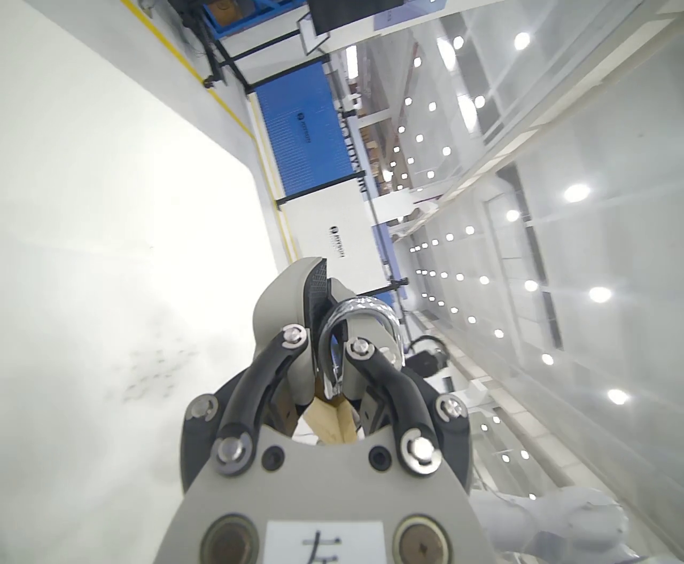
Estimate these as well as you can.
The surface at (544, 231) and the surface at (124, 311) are 578.2 centimetres apart.
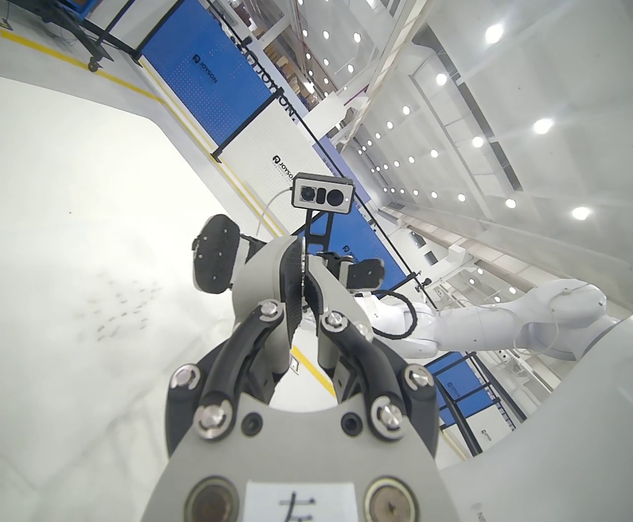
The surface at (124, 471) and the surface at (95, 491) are 2.5 centimetres apart.
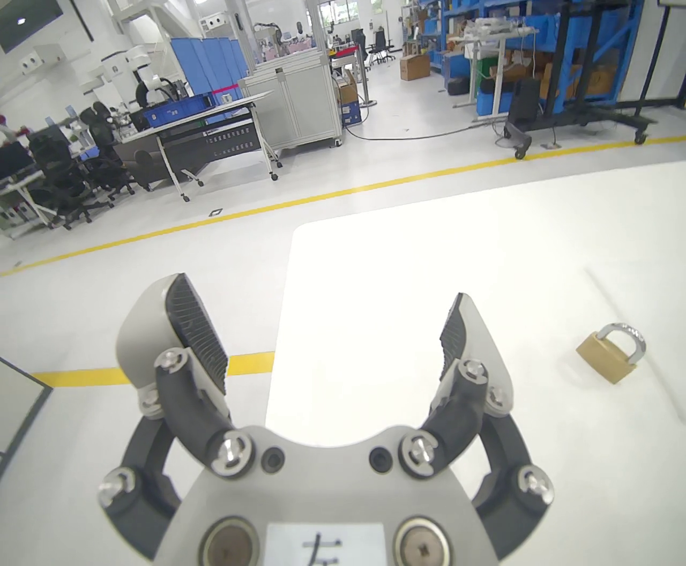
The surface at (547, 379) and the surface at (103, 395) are 172.5 centimetres apart.
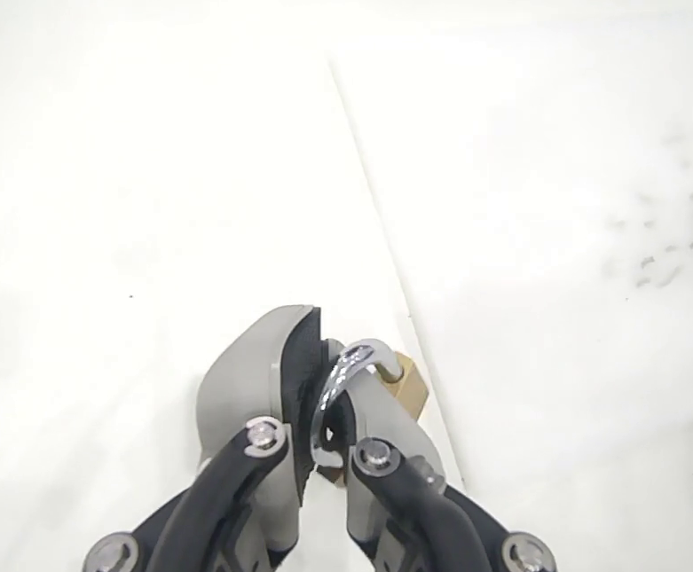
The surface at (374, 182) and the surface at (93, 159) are 11.3 centimetres apart.
